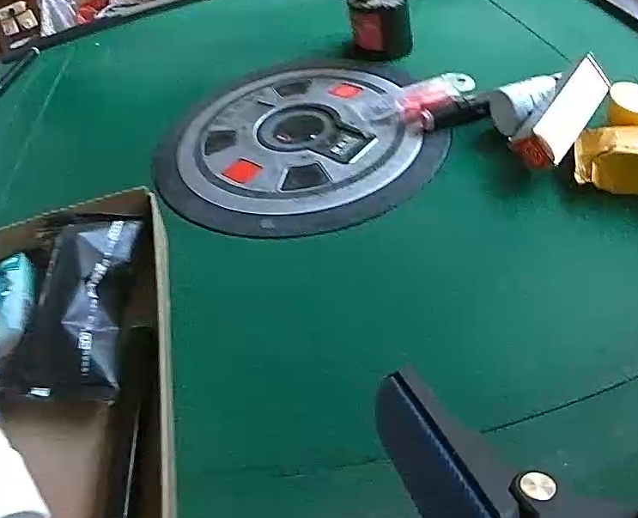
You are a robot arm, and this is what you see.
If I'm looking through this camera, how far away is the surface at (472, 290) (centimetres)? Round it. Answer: Estimated at 28 cm.
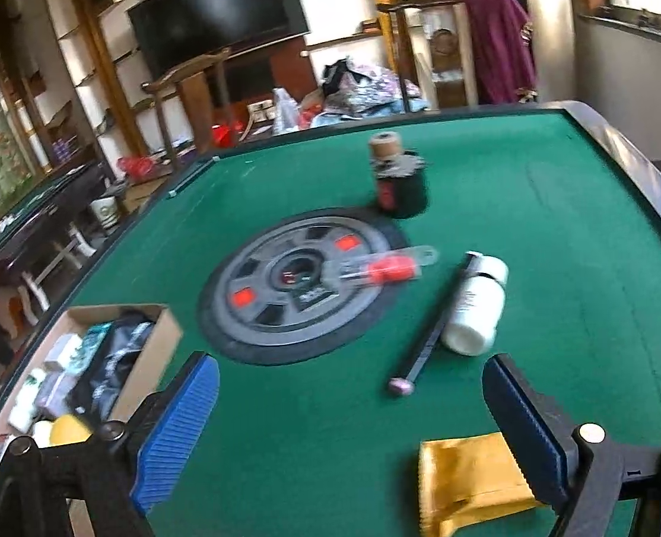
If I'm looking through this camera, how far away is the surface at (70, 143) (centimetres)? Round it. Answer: Estimated at 262 cm.
